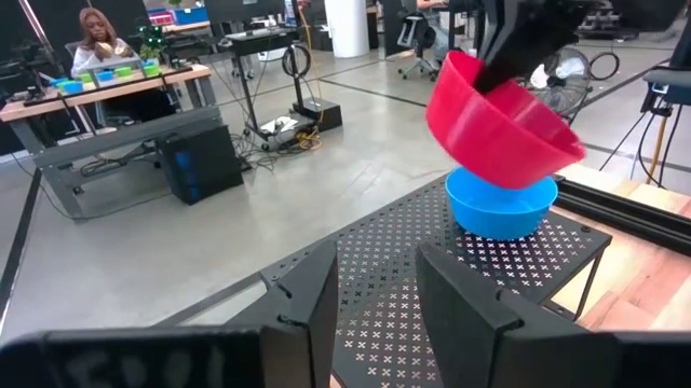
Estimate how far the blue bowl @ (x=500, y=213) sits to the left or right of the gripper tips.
0.145 metres right.
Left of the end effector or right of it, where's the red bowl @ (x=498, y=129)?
Right.
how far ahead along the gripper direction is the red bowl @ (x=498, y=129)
0.106 metres.
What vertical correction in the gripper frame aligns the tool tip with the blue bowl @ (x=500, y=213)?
0.083 metres down.
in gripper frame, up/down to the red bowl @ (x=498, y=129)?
0.023 metres up.
